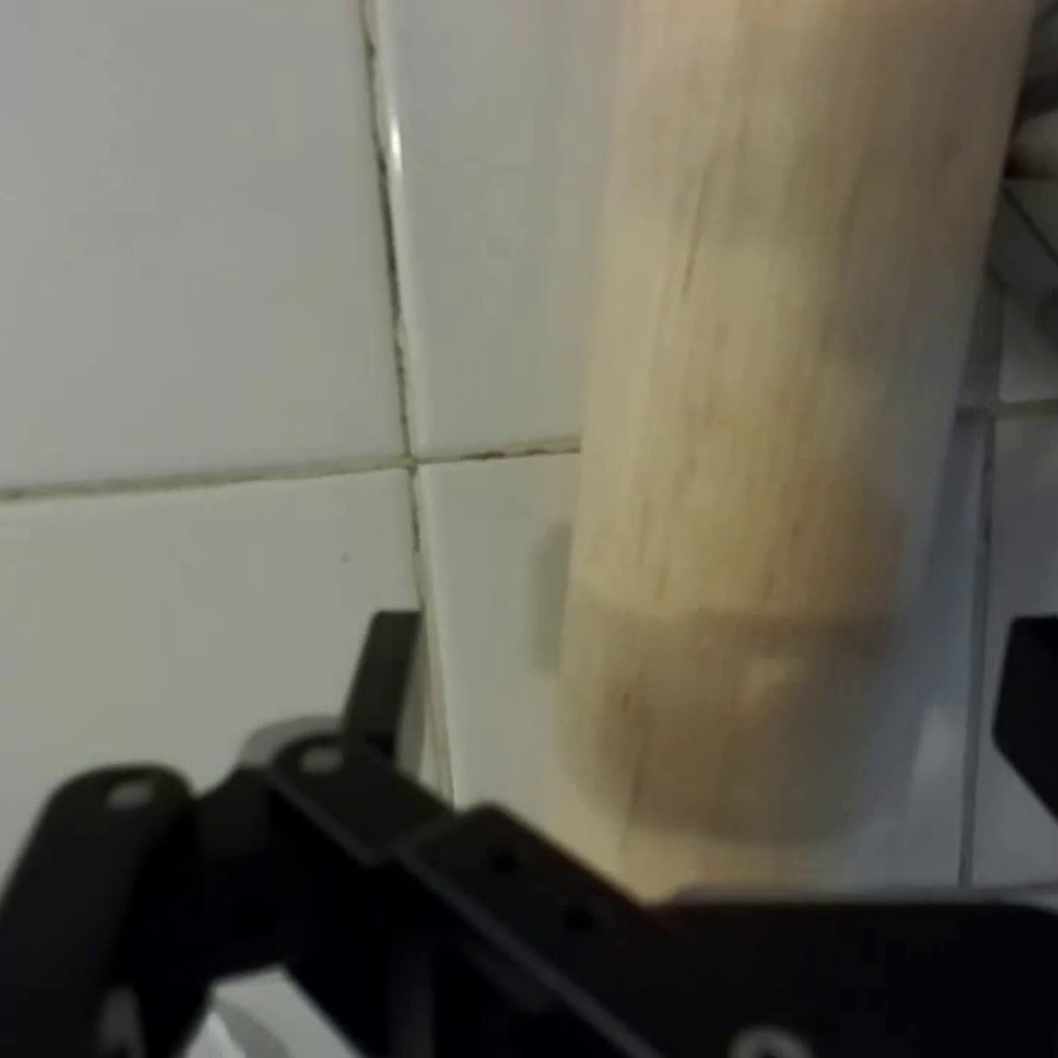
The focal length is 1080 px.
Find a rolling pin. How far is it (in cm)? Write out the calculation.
Pixel: (767, 366)
Opposite edges: (584, 415), (942, 459)
Apparent size = sqrt((942 - 584)^2 + (459 - 415)^2) = 361 px
Actual size: about 5.4 cm
Distance from the camera = focal length * actual size / apparent size = 1080 * 5.4 / 361 = 16.2 cm
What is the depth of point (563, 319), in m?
0.198
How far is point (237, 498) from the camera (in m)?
0.203
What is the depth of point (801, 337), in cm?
14.7
